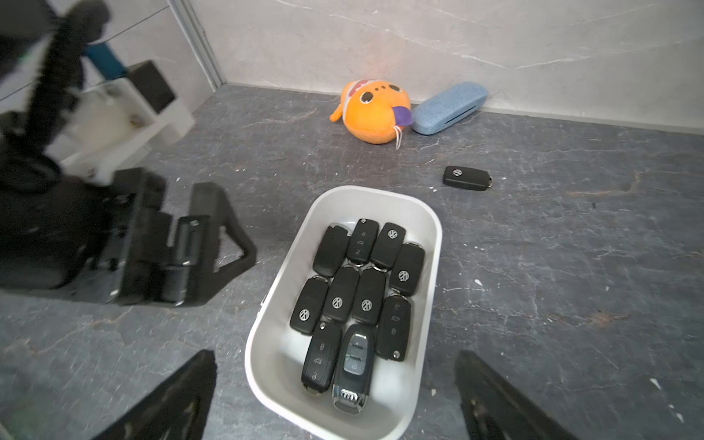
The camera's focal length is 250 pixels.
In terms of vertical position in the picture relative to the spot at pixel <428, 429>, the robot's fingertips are further up.
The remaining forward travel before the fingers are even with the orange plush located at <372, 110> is 0.371 m.
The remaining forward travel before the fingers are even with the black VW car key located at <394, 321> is 0.141 m.
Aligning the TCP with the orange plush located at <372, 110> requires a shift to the right.
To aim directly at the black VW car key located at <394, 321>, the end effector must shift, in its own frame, down.
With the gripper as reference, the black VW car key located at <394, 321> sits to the right.
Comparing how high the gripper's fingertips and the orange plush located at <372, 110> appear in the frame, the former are lower.
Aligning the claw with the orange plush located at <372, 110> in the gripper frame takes 0.051 m right and 0.057 m up.
